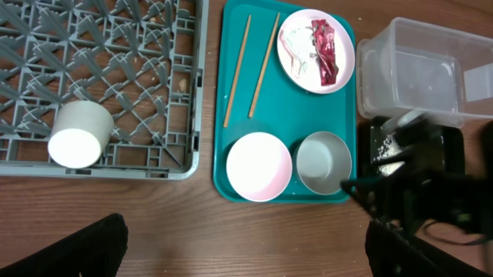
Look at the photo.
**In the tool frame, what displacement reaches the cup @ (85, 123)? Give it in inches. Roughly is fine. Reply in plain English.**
Using the gripper's own axes, the move from the fingertips to the cup @ (85, 123) is 8in to the left, 2in down and 9in forward.

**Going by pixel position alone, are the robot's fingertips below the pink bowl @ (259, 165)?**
Yes.

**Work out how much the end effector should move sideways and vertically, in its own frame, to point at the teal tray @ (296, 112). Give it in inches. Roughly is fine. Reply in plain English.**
Aligning the claw with the teal tray @ (296, 112) in the gripper's own frame takes 4in to the right and 4in down.

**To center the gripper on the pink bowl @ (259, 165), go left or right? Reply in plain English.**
In the photo, the pink bowl @ (259, 165) is found to the right of the gripper.

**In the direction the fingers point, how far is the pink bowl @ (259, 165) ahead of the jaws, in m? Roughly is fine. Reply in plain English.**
The gripper's remaining advance to be level with the pink bowl @ (259, 165) is 0.32m.

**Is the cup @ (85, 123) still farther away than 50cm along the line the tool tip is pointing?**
no

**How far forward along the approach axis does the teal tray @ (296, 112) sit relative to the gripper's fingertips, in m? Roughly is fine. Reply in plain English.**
The remaining forward travel before the fingers are even with the teal tray @ (296, 112) is 0.42m.

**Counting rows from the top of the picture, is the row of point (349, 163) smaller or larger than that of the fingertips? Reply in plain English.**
The row number is smaller for point (349, 163).

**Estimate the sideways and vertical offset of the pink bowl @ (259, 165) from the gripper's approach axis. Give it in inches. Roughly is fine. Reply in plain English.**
The alignment correction needed for the pink bowl @ (259, 165) in the gripper frame is 1in to the right and 7in down.

